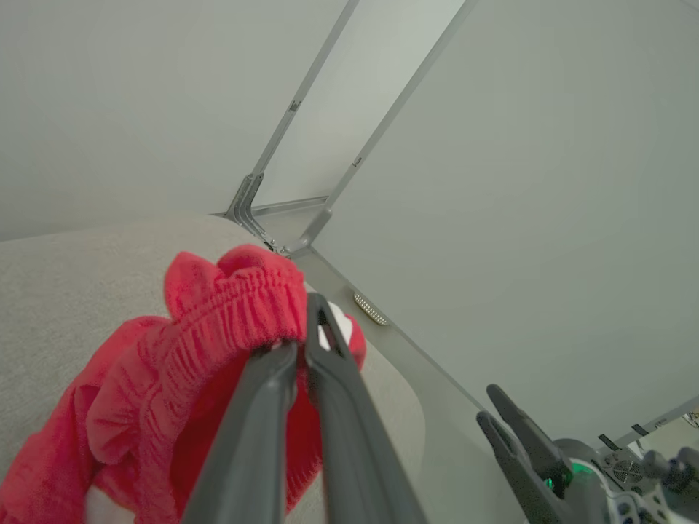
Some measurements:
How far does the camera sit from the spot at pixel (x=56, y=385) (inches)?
I'd estimate 11 inches.
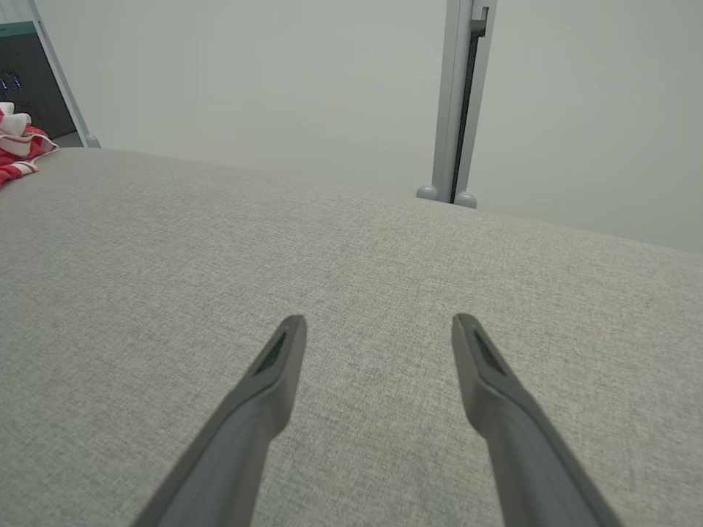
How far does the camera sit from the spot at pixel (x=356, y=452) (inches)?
I'd estimate 5 inches.
